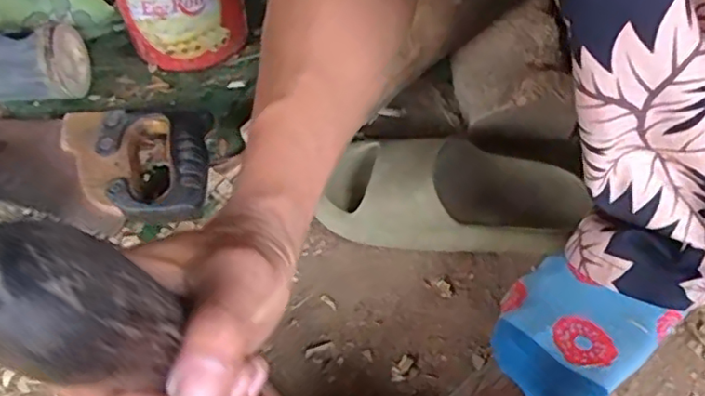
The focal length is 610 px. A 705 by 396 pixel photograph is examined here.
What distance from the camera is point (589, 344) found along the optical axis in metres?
0.346

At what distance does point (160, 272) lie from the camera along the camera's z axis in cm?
22.9

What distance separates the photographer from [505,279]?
50.3 centimetres

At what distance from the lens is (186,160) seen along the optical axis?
1.756 feet

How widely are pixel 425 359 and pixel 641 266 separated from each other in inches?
7.02

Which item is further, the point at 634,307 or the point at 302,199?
the point at 634,307

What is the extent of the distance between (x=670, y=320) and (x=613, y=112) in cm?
16.2

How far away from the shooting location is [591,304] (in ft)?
1.183

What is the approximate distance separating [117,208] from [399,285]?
0.811 ft

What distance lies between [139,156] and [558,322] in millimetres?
407

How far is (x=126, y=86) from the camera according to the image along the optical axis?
2.217 feet

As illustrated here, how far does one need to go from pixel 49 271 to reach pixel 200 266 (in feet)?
0.253

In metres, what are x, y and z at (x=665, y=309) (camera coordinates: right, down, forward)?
(0.188, 0.067, 0.352)

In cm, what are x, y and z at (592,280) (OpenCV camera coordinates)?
(14.9, 5.1, 36.7)

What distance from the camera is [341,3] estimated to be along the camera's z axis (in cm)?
32.6

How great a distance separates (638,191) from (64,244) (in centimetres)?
27.1

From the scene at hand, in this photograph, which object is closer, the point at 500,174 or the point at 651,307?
the point at 651,307

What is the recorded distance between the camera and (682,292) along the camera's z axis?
0.349 m

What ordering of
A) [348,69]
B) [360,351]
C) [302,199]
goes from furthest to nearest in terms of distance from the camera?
1. [360,351]
2. [348,69]
3. [302,199]

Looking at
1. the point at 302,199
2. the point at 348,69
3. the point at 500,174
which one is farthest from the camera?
the point at 500,174

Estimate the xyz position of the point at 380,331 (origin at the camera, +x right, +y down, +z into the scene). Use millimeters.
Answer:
(23, 107, 474)

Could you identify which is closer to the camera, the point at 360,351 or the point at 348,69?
the point at 348,69

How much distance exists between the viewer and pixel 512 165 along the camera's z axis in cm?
54.0
